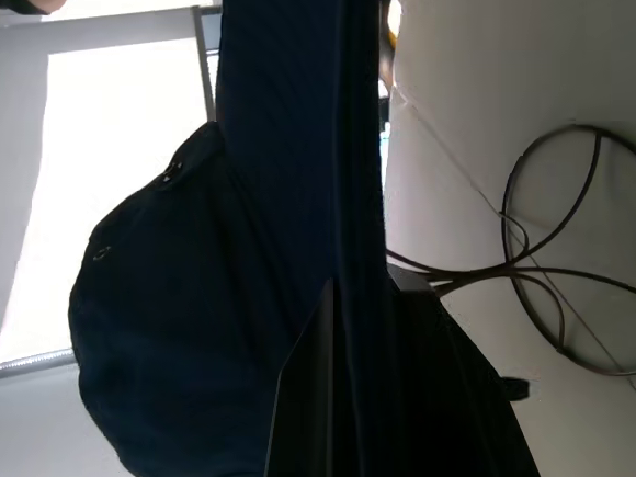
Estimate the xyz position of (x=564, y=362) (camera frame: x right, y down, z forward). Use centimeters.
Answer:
(17.1, 8.7, 29.2)

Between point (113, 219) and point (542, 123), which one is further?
point (542, 123)

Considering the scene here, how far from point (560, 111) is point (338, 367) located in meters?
0.255

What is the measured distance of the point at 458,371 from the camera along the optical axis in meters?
0.065

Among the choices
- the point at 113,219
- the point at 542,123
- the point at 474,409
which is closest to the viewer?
the point at 474,409

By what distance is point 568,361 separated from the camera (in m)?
0.288

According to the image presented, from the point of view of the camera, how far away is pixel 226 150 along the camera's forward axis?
18.4 cm

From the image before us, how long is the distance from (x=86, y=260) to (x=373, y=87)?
14.9 centimetres

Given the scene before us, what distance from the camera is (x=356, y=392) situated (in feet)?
0.206

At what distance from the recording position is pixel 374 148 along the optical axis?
65 mm

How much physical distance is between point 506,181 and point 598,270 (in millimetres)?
103

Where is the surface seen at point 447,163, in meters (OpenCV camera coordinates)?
(0.126, -0.072, 0.417)

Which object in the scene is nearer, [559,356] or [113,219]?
[113,219]

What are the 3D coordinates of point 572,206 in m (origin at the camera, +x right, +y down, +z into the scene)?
(0.155, -0.019, 0.258)

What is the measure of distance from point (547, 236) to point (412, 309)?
0.253m

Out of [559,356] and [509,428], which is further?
[559,356]

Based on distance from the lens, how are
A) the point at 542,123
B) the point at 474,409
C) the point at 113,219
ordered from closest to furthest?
the point at 474,409, the point at 113,219, the point at 542,123

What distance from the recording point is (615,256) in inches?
9.05

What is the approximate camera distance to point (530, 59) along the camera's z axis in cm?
27.4

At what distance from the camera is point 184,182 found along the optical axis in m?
0.178

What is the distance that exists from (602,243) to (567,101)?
0.085 m

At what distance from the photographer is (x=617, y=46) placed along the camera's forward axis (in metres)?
0.208

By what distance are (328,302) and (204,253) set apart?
96mm
